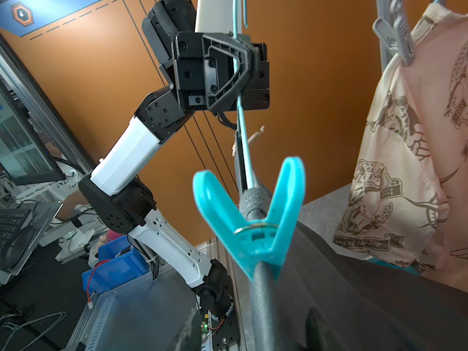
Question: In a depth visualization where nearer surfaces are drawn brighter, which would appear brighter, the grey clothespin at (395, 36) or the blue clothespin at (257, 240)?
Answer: the blue clothespin

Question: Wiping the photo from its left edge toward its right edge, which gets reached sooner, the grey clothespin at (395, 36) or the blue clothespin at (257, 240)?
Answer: the blue clothespin

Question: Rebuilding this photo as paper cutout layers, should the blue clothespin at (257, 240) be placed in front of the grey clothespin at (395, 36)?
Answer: yes

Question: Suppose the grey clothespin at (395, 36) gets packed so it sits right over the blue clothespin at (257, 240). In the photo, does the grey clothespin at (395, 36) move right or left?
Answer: left

